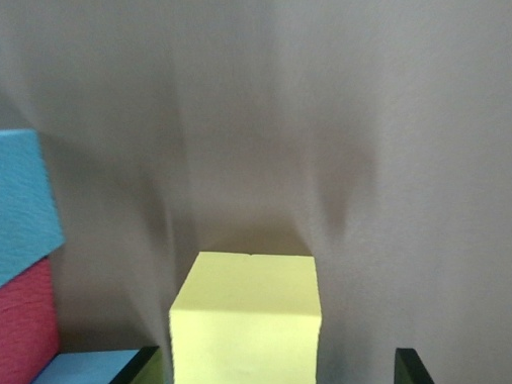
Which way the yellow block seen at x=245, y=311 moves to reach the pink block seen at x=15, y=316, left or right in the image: left.
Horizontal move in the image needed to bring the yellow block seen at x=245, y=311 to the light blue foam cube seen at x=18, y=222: left.
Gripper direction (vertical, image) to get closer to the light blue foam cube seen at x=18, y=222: up.
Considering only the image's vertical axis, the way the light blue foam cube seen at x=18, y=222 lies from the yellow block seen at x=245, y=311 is up.
